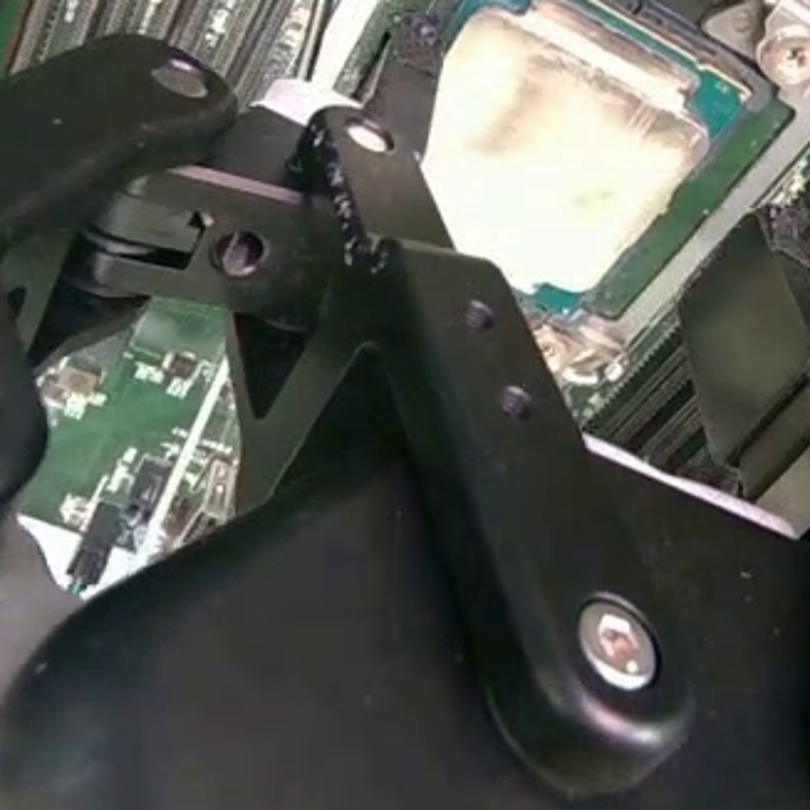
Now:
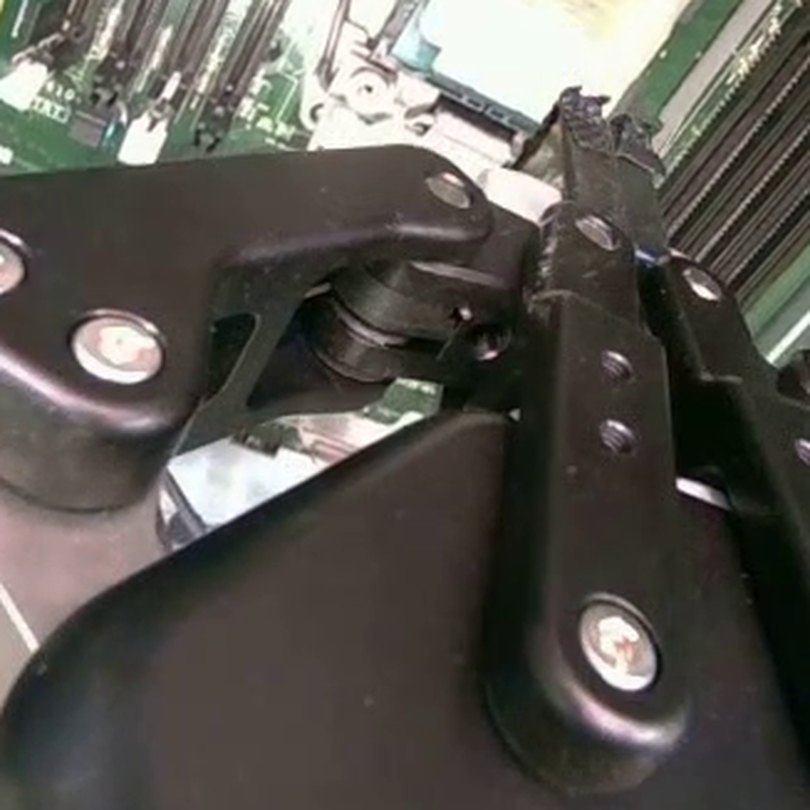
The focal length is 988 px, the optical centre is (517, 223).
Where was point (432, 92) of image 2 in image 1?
hidden
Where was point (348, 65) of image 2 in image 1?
hidden
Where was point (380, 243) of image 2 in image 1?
on the gripper
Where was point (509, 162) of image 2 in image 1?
hidden
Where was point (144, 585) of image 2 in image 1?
on the gripper
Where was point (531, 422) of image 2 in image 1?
on the gripper
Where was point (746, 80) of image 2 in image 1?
hidden
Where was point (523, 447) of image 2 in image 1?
on the gripper
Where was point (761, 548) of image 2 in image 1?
on the gripper
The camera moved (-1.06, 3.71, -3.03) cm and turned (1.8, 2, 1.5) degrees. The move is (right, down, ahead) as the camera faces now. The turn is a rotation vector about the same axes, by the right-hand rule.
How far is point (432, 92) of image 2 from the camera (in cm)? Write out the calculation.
Same point in image 1: hidden, so can't triangulate
Depth by eye ≈ 19.9 cm
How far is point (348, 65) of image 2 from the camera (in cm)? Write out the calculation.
Same point in image 1: hidden, so can't triangulate
Depth by eye ≈ 19.3 cm
